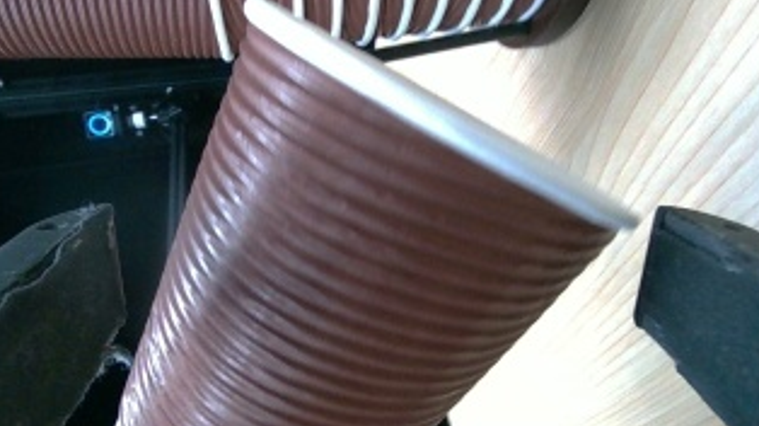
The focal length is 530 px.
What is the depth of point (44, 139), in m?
1.427
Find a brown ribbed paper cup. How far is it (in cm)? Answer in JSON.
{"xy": [387, 235], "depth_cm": 7.8}
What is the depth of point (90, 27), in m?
0.194
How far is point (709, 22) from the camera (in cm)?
15.0
